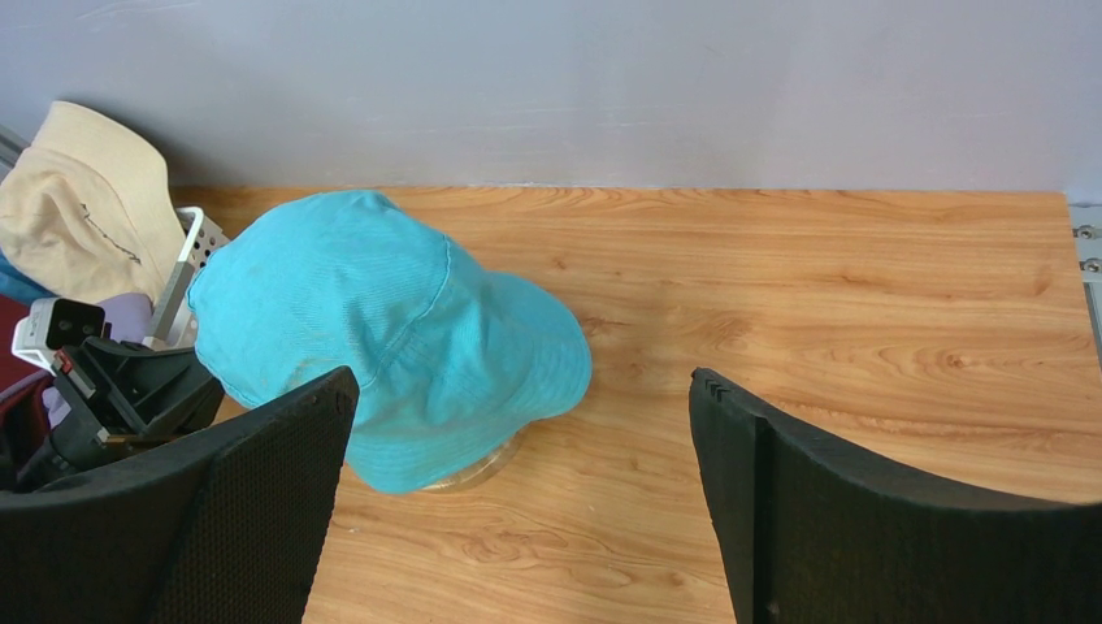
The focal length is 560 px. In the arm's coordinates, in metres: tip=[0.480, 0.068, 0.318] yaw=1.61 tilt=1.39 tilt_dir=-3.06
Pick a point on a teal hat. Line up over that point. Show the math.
Teal hat: pixel (342, 286)
Spot straight below the gripper: (640, 534)
Error right in the picture ≈ -0.117 m
Error up in the picture ≈ 0.090 m
Picture right, in the arm's axes = (cos(yaw), sin(yaw)) = (cos(1.61), sin(1.61)) = (-0.039, 0.999)
Picture up, in the arm's axes = (-sin(yaw), cos(yaw)) = (-0.999, -0.039)
Move = error right × picture right + error up × picture up = -0.117 × (-0.039, 0.999) + 0.090 × (-0.999, -0.039) = (-0.085, -0.120) m
Target = tip + move = (0.480, 0.068) + (-0.085, -0.120) = (0.395, -0.052) m
Distance to move = √((-0.085)² + (-0.120)²) = 0.147 m
Lined up to begin with (within 0.02 m)? 0.147 ≥ 0.02, so no
